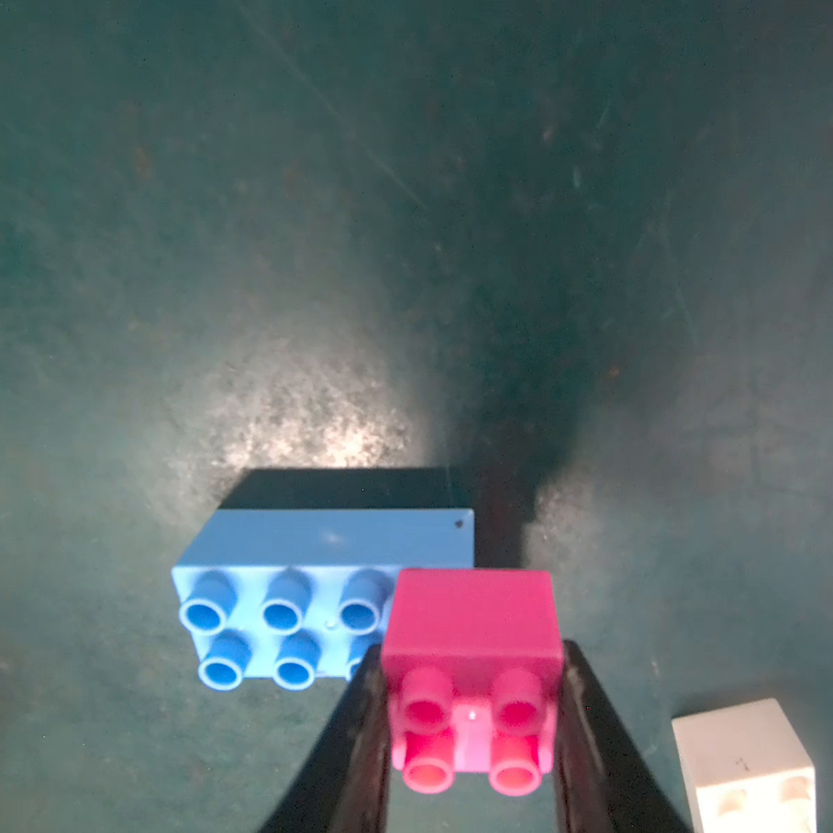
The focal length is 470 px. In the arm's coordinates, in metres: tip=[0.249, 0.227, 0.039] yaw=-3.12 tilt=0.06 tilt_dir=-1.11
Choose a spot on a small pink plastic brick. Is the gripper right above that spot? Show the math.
Small pink plastic brick: pixel (470, 652)
Spot straight below the gripper: (457, 677)
Gap right in the image ≈ 0.002 m
Gap up in the image ≈ 0.018 m
Image right, in the arm's axes = (cos(yaw), sin(yaw)) = (cos(-3.12), sin(-3.12)) = (-1.000, -0.022)
Image up, in the arm's axes = (-sin(yaw), cos(yaw)) = (0.022, -1.000)
Move = gap right × image right + gap up × image up = 0.002 × (-1.000, -0.022) + 0.018 × (0.022, -1.000) = (-0.002, -0.018) m
Goal = tip + move = (0.249, 0.227) + (-0.002, -0.018) = (0.247, 0.209) m
Length of the move = √((-0.002)² + (-0.018)²) = 0.018 m
Lined up (within 0.02 m)? 0.018 < 0.02, so yes
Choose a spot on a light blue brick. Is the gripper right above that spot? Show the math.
Light blue brick: pixel (280, 577)
Spot straight below the gripper: (457, 677)
Gap right in the image ≈ -0.039 m
Gap up in the image ≈ 0.014 m
Image right, in the arm's axes = (cos(yaw), sin(yaw)) = (cos(-3.12), sin(-3.12)) = (-1.000, -0.022)
Image up, in the arm's axes = (-sin(yaw), cos(yaw)) = (0.022, -1.000)
Move = gap right × image right + gap up × image up = -0.039 × (-1.000, -0.022) + 0.014 × (0.022, -1.000) = (0.039, -0.013) m
Goal = tip + move = (0.249, 0.227) + (0.039, -0.013) = (0.288, 0.214) m
Length of the move = √(0.039² + (-0.013)²) = 0.041 m
Lined up (within 0.02 m)? 0.041 ≥ 0.02, so no
